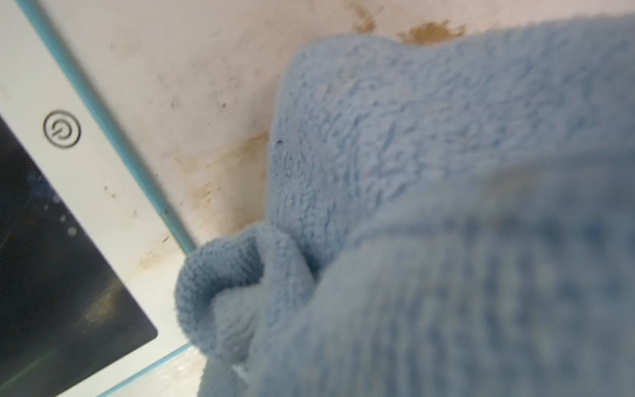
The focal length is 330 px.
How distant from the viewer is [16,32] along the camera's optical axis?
4.80 inches

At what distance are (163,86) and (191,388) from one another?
12.7 cm

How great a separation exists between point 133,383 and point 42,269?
0.200ft

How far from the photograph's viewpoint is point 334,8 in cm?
12.7

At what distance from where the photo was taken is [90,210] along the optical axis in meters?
0.141

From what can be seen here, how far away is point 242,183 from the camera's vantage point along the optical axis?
0.143 metres

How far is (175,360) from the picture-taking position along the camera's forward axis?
6.43 inches

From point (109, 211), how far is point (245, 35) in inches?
3.41

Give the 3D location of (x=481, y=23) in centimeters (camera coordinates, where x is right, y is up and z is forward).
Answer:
(7.0, 6.9, 13.2)

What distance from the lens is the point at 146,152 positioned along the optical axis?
137 millimetres

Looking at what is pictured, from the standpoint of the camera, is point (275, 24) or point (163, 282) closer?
point (275, 24)

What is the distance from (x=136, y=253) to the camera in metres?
0.148

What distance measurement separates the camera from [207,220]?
14.7cm

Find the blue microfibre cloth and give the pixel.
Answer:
[501, 228]

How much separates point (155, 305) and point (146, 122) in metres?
0.074

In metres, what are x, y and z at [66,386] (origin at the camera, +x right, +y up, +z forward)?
(-0.109, -0.076, 0.162)

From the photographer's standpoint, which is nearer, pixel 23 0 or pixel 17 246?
pixel 23 0
